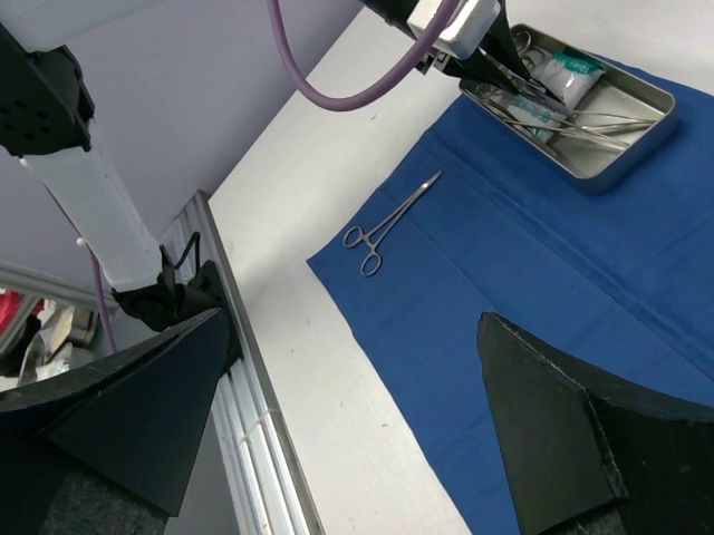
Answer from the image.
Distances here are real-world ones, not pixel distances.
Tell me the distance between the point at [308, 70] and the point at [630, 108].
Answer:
55.9 cm
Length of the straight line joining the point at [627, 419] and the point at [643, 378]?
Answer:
28.3 cm
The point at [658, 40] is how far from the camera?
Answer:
37.4 cm
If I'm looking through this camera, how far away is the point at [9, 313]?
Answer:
122.2 cm
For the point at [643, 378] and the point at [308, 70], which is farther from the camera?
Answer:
the point at [308, 70]
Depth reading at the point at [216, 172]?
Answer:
82.4 cm
